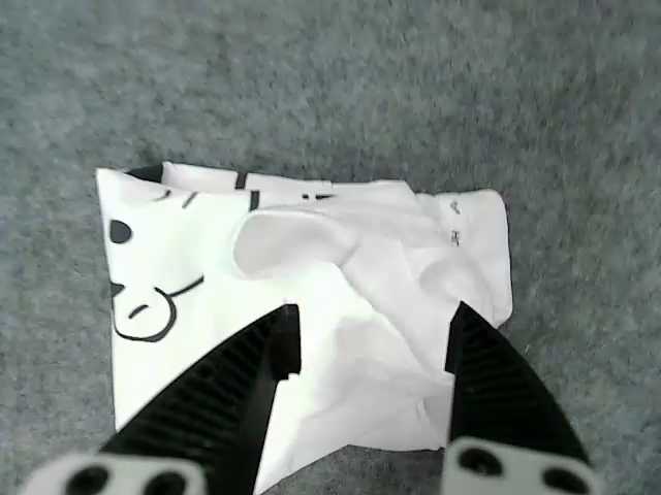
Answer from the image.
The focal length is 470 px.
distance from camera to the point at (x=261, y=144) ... 0.209 metres
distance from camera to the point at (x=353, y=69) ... 0.203 metres
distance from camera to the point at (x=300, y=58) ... 0.202 metres
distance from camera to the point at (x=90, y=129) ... 0.203 metres
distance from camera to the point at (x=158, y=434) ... 0.083 metres
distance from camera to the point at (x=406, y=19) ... 0.195 metres
